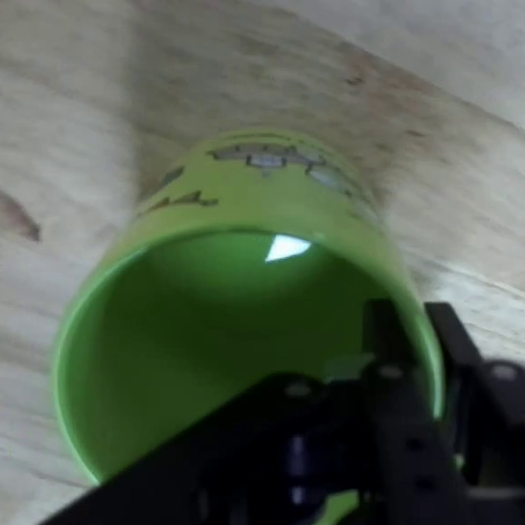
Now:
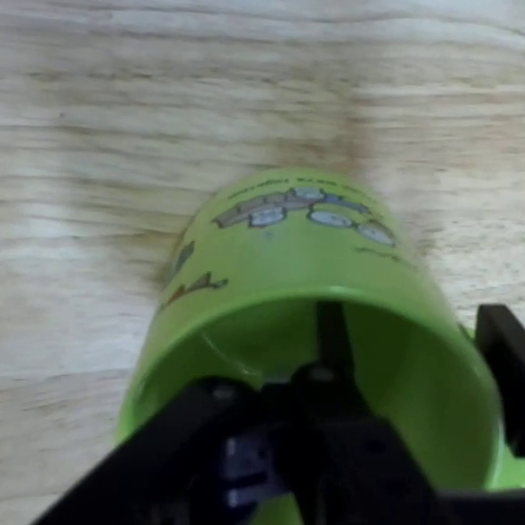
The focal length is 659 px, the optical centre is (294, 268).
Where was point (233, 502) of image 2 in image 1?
on the gripper
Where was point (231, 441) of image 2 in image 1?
on the gripper
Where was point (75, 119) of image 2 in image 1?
out of view
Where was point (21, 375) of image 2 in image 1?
out of view
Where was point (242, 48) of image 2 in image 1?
out of view
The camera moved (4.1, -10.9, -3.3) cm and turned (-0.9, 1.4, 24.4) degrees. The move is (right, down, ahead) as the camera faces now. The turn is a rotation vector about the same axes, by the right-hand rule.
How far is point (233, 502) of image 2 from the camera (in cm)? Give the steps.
In image 1: it moves with the camera, so can't triangulate
Estimated depth ≈ 11.8 cm
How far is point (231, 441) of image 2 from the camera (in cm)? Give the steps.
In image 1: it moves with the camera, so can't triangulate
Estimated depth ≈ 11.3 cm
